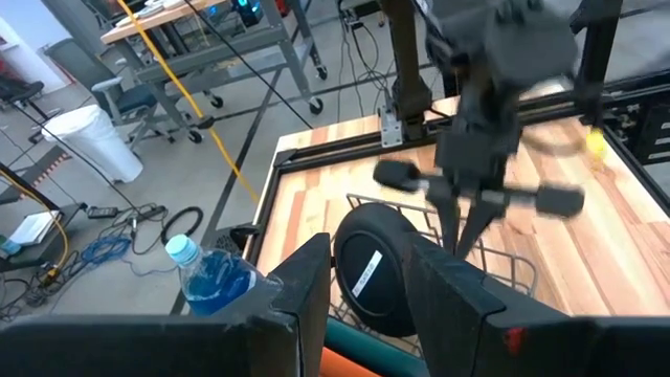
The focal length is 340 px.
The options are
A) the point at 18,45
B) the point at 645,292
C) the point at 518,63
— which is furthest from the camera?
the point at 18,45

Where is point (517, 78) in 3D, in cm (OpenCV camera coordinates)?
(13.2, -8.4, 24.7)

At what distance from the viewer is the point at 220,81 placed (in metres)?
2.791

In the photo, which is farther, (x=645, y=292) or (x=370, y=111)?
(x=370, y=111)

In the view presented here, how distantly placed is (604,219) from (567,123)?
0.905ft

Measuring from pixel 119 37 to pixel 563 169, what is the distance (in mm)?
2713

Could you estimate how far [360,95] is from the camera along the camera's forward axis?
267.8 centimetres

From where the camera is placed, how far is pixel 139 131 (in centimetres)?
318.7

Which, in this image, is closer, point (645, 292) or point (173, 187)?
point (645, 292)

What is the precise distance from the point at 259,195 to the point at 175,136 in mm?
1572

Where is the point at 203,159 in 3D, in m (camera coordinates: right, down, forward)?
(-1.085, -0.261, 2.738)

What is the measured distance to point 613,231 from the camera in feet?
1.769

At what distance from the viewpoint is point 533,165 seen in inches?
26.95

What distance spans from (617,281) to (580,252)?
0.060 metres

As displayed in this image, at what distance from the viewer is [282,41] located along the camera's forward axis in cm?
234.4

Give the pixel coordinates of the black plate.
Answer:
(372, 266)

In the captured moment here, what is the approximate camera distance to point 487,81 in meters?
0.275

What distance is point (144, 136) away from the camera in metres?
3.380
